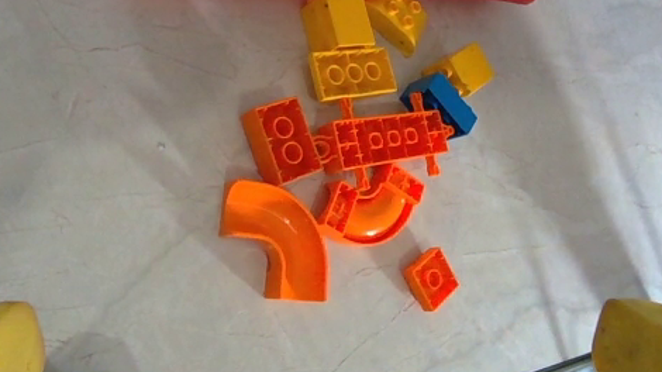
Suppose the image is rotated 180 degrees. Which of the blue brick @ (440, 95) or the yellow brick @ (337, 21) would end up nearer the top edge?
the blue brick
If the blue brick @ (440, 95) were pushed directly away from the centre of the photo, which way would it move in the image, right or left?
right
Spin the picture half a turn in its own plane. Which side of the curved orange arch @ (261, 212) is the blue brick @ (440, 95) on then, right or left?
left
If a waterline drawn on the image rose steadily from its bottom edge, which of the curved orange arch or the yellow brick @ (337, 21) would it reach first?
the curved orange arch
